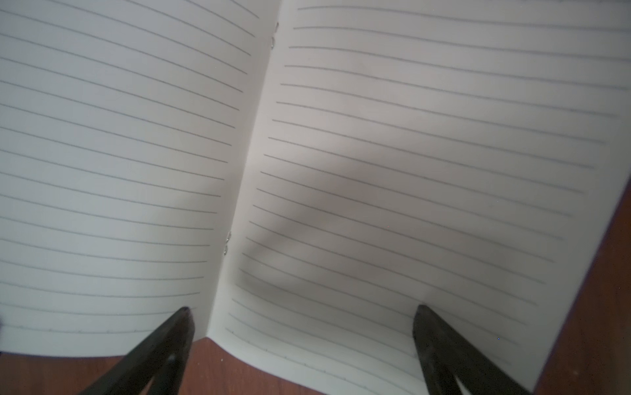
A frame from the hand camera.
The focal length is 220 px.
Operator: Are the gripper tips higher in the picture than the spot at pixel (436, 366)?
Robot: yes
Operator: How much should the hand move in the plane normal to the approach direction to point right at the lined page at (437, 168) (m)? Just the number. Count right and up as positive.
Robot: (0.052, 0.057)
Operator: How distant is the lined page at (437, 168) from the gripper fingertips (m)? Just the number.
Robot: 0.080
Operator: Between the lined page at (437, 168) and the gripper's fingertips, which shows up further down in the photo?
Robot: the gripper's fingertips
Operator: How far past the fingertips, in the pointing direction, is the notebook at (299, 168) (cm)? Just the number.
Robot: 4.0
